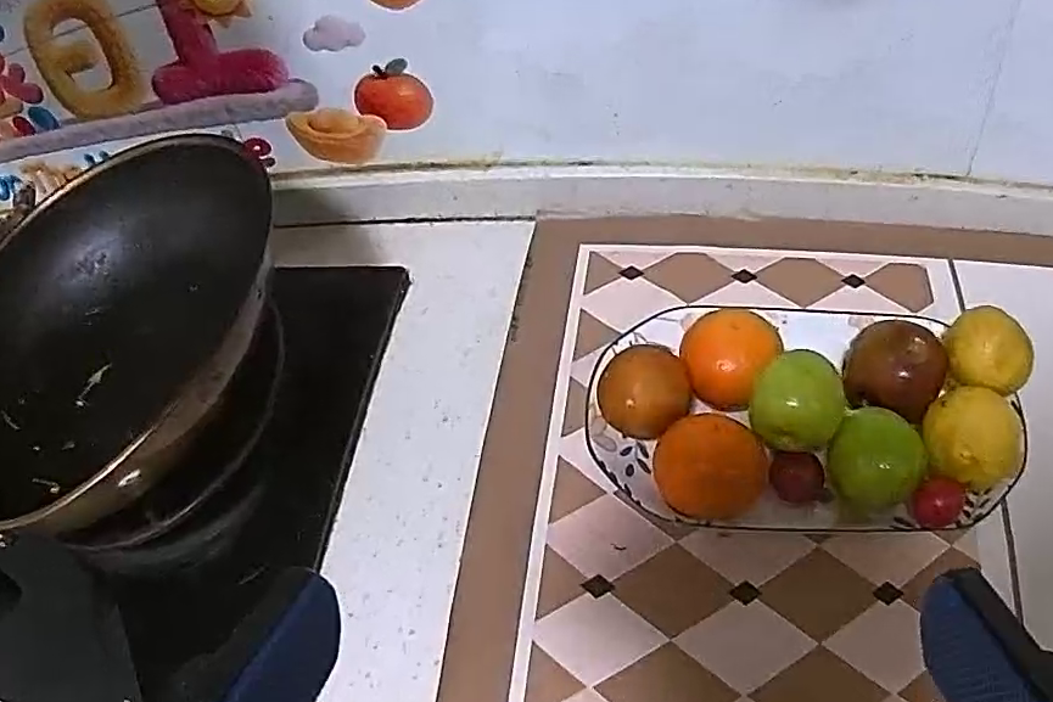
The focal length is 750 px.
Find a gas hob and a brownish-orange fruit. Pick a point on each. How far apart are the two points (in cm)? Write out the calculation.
Gas hob: pixel (50, 605), depth: about 39.2 cm
Brownish-orange fruit: pixel (643, 387), depth: about 41.8 cm
Gap in the image plane: about 44.7 cm
Depth gap = 41.8 - 39.2 = 2.6 cm
Total distance = sqrt(gap in the image plane^2 + depth gap^2) = sqrt(44.7^2 + 2.6^2) = 44.8 cm
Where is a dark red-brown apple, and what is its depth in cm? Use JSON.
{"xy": [894, 371], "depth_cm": 41.6}
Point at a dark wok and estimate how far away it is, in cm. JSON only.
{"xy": [96, 325], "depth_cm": 45.8}
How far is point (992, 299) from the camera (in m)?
0.519
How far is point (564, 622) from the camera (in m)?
0.398
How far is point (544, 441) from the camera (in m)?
0.469
